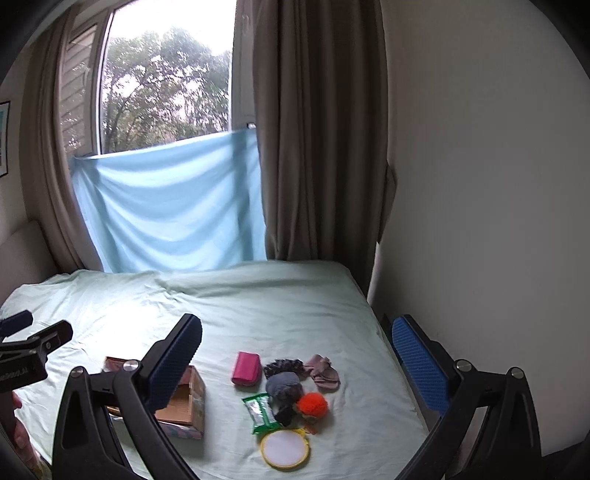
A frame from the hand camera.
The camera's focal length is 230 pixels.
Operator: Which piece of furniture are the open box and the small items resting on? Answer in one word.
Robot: Bed
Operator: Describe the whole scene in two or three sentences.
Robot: A bed with a pale sheet stands by a window with brown curtains, and a light blue cloth covers the window's lower part. An open box and a group of small colourful items lie on the bed. Dark gripper arms with blue pads reach in from the edges of the view.
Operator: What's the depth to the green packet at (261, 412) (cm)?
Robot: 43.3 centimetres
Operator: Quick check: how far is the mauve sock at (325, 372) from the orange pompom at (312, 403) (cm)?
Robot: 11.2 centimetres
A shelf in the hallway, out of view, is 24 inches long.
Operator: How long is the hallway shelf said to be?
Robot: 24 inches
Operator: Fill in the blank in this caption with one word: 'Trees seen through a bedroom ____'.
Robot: Window
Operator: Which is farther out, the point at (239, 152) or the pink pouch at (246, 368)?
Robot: the point at (239, 152)
